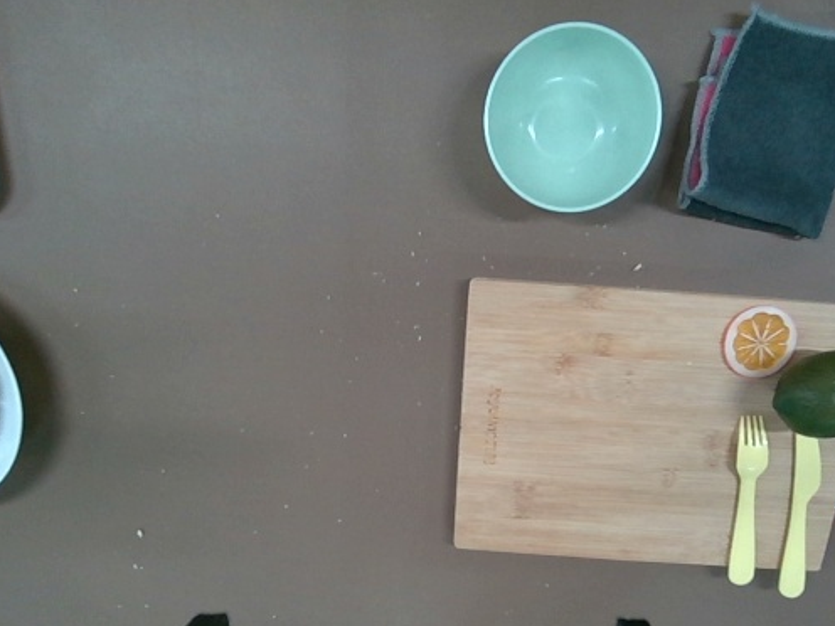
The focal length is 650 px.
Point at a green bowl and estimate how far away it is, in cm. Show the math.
Pixel: (574, 103)
Opposite edges: (483, 116), (660, 116)
Size in the image = 660 - 483 = 177 px
True size ≈ 11.8 cm
Depth = focal length · true size / size in the image = 650 · 11.8 / 177 = 43.3 cm
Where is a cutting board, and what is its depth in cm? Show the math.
Pixel: (605, 403)
Opposite edges: (658, 560), (676, 293)
Size in the image = √((676 - 658)² + (560 - 293)²) = 268 px
True size ≈ 23.5 cm
Depth = focal length · true size / size in the image = 650 · 23.5 / 268 = 57.0 cm
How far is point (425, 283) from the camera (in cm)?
52.6
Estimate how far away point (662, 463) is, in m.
0.549
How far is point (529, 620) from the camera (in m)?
0.615
